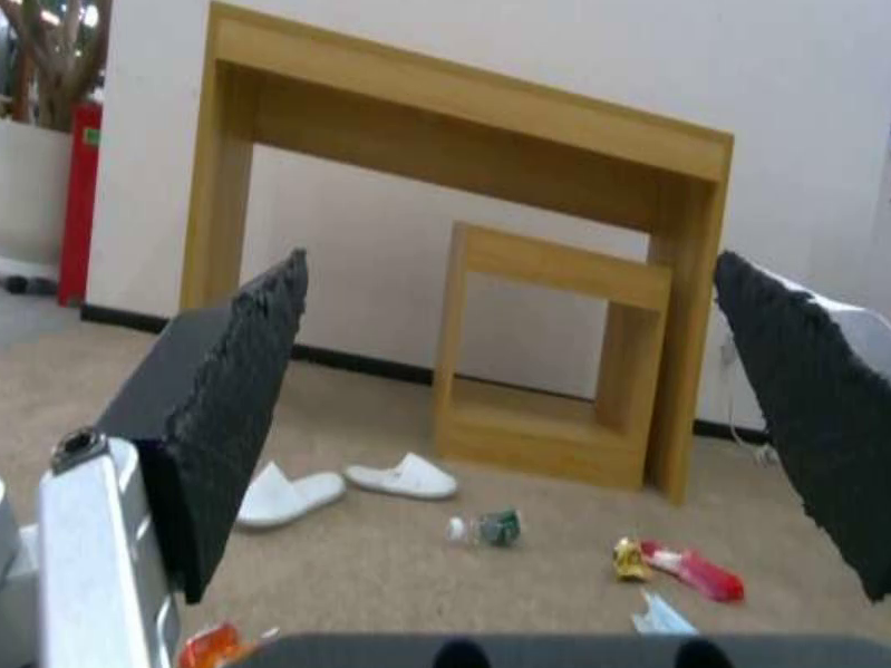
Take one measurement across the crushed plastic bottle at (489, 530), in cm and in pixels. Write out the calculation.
True span ≈ 15.4 cm
Edge pixels: (446, 536), (521, 526)
Span in pixels = √((521 − 446)² + (536 − 526)²) = 76 px
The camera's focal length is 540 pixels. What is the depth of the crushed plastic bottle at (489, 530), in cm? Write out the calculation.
Distance from the camera = focal length × true span / span in pixels = 540 × 15.4 / 76 = 109.4 cm
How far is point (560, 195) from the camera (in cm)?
170.5
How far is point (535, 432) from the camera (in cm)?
143.8
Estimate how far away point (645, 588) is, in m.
1.041
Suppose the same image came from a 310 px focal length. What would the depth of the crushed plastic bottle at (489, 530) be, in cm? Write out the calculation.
Distance from the camera = focal length × true span / span in pixels = 310 × 15.4 / 76 = 62.8 cm
